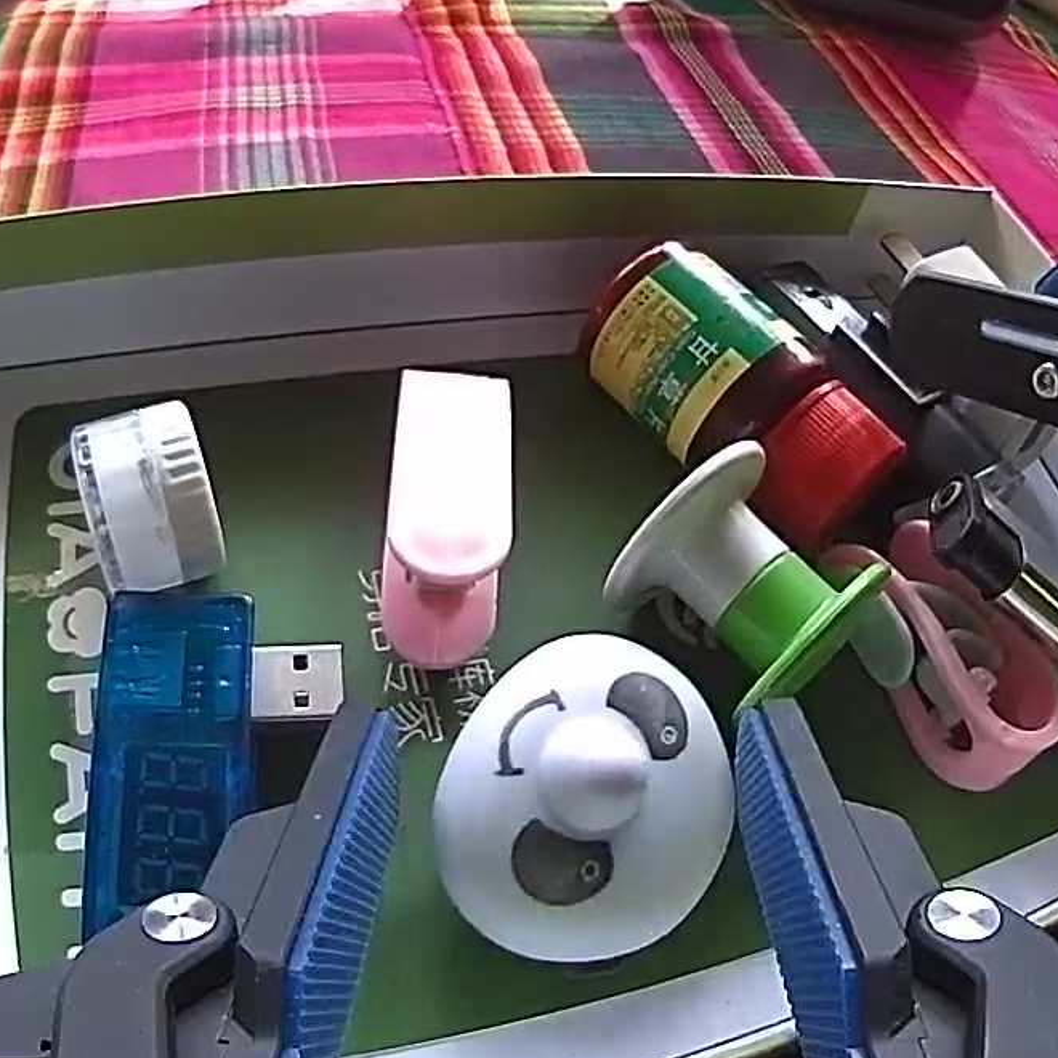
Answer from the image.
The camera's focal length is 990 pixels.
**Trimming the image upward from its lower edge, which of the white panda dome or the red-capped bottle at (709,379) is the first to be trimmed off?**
the white panda dome

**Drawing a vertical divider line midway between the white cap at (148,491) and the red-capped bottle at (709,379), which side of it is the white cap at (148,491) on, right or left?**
left

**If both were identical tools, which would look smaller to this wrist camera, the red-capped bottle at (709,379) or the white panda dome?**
the red-capped bottle

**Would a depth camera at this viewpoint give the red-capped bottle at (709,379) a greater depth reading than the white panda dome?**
yes

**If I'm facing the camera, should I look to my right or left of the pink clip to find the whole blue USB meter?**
right

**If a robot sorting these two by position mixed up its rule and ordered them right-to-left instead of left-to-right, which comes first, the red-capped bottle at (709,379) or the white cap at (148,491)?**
the red-capped bottle

